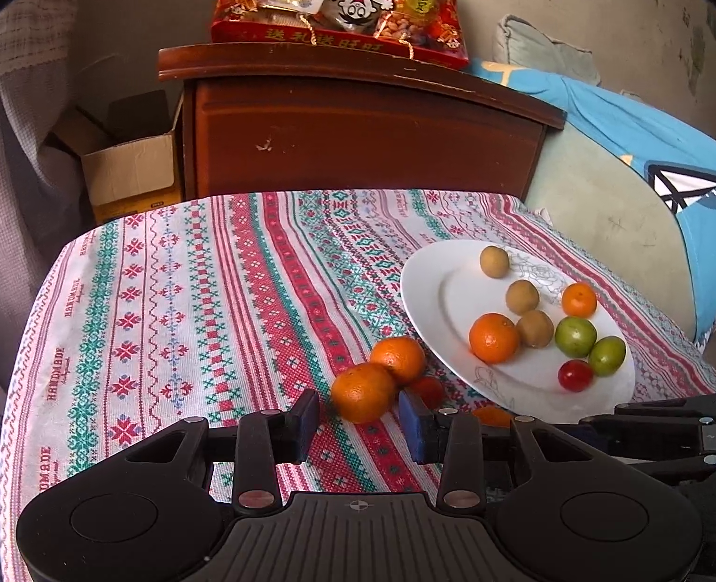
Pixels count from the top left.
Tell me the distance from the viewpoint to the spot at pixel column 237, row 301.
Approximately 22.6 cm
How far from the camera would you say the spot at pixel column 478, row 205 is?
Approximately 41.5 cm
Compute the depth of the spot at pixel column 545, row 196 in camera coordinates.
Approximately 45.3 cm
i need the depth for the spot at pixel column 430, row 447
Approximately 10.3 cm
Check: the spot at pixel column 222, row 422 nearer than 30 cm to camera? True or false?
True
